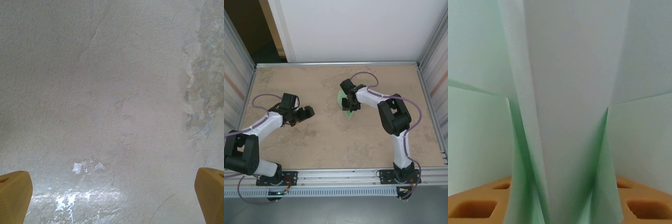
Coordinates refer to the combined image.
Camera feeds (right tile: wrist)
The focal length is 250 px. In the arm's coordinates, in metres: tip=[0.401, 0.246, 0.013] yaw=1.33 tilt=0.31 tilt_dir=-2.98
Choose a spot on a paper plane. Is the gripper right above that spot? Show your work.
Paper plane: pixel (568, 41)
Spot straight below the gripper: (563, 184)
Gap right in the picture ≈ 0.001 m
Gap up in the picture ≈ 0.053 m
Picture right, in the arm's axes = (cos(yaw), sin(yaw)) = (cos(1.33), sin(1.33)) = (0.238, 0.971)
Picture up, in the arm's axes = (-sin(yaw), cos(yaw)) = (-0.971, 0.238)
Move = gap right * picture right + gap up * picture up = 0.001 * (0.238, 0.971) + 0.053 * (-0.971, 0.238) = (-0.051, 0.014) m
New position = tip + move = (0.401, 0.246) + (-0.051, 0.014) = (0.350, 0.260) m
Length of the move = sqrt((-0.051)^2 + 0.014^2) = 0.053 m
Lined up (within 0.02 m)? 0.053 >= 0.02, so no
